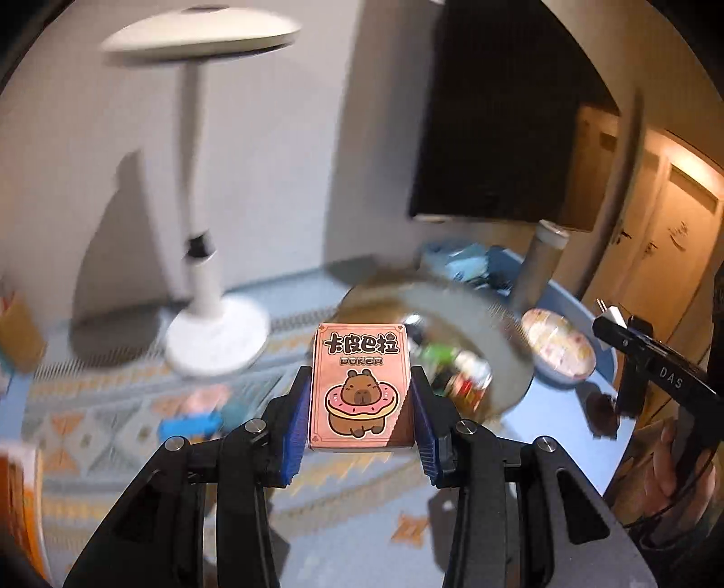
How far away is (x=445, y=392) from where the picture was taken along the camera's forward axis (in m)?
0.319

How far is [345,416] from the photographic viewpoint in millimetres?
99

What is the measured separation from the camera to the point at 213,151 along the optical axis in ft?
0.986

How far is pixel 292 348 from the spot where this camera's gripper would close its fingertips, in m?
0.266

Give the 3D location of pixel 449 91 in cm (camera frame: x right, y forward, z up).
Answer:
(12.6, 29.1, 29.4)

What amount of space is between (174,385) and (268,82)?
1.376 feet

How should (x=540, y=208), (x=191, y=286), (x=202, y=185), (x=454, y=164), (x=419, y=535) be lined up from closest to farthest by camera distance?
1. (x=419, y=535)
2. (x=202, y=185)
3. (x=191, y=286)
4. (x=454, y=164)
5. (x=540, y=208)

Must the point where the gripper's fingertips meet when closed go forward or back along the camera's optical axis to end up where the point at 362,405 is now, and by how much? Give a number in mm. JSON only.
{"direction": "back", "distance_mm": 29}

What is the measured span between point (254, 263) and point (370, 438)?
40.4 centimetres

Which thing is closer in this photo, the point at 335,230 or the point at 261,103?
the point at 261,103

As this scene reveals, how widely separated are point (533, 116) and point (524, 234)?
45.4cm

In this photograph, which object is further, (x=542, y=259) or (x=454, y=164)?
(x=542, y=259)

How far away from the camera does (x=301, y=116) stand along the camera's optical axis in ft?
1.076

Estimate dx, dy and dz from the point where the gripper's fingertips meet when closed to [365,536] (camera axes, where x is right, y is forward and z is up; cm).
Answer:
(0.6, 6.3, -18.6)

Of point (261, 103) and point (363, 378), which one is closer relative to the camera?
point (363, 378)

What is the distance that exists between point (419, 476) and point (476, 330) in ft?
0.854

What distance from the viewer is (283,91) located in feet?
0.957

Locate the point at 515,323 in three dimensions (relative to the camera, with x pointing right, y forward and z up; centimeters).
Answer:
(23.3, 36.7, -3.2)

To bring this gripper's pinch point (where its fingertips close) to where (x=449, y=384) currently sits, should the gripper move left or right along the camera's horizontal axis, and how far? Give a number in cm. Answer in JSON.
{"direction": "right", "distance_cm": 11.3}

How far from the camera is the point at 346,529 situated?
0.648 ft

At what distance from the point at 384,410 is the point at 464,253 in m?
0.514

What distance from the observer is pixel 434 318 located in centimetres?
45.6

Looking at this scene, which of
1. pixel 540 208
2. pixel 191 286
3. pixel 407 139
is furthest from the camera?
pixel 540 208

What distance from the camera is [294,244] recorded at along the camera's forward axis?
45.4 centimetres

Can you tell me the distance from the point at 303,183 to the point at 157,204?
22.6 centimetres

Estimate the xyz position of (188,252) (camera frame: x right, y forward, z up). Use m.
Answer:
(-0.222, 0.309, 0.064)

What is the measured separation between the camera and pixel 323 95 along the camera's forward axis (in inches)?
12.57
